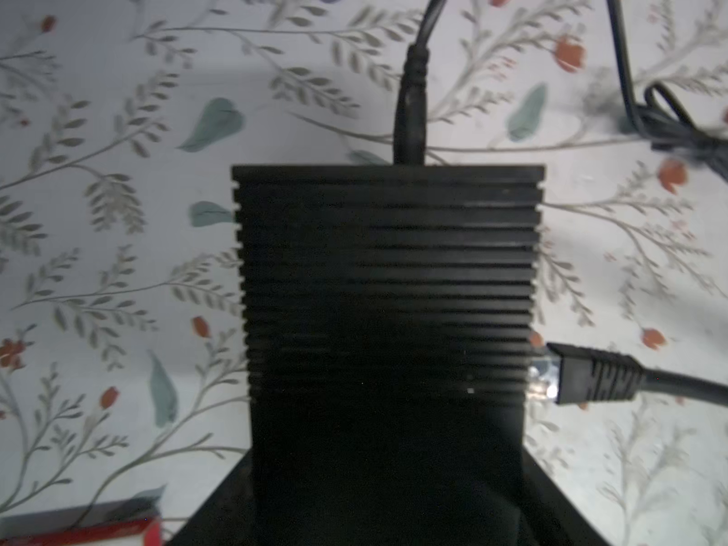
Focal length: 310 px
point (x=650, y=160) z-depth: 5.5 inches
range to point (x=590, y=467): 5.4 inches
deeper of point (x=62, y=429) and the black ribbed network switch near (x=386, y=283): point (x=62, y=429)
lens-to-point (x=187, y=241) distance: 5.8 inches
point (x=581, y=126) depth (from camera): 5.5 inches
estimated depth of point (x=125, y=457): 5.8 inches
